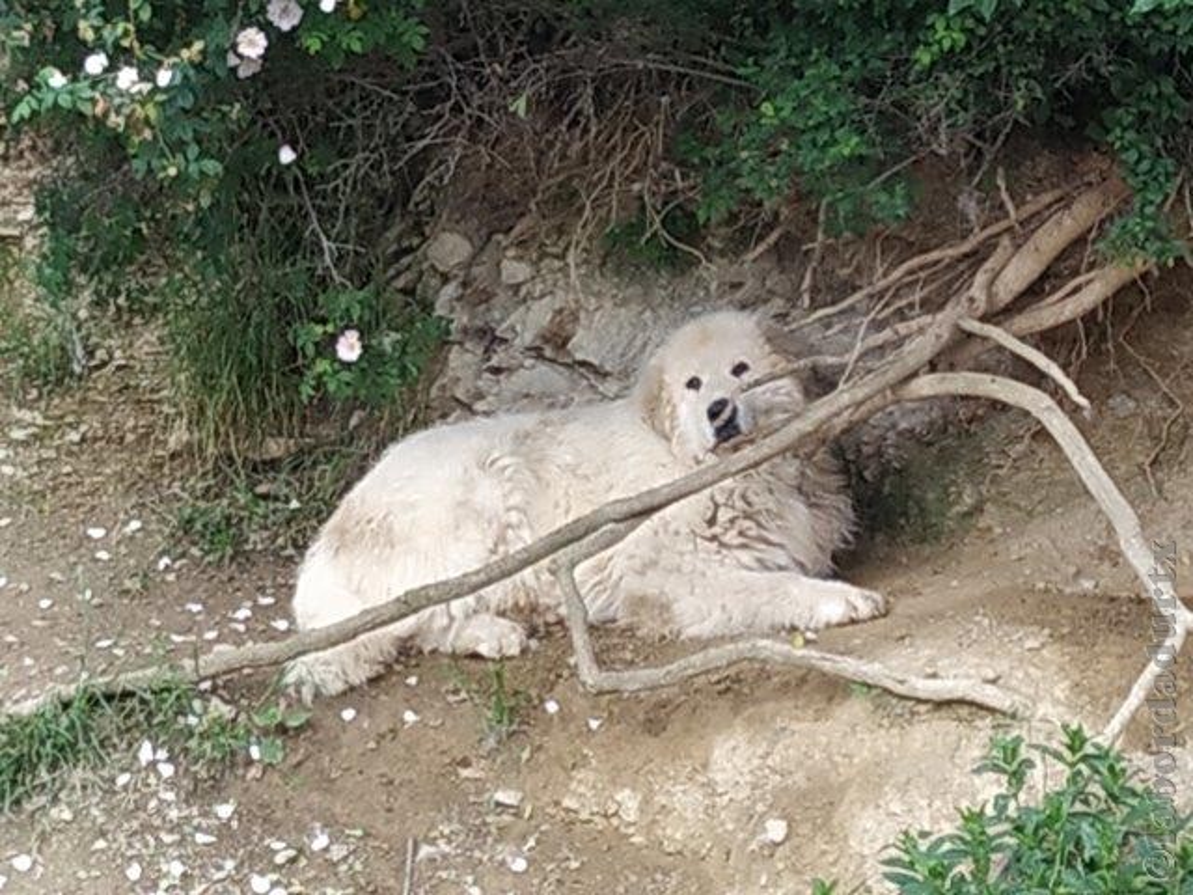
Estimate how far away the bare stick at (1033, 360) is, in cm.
503.1
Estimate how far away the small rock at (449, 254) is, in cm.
671.5
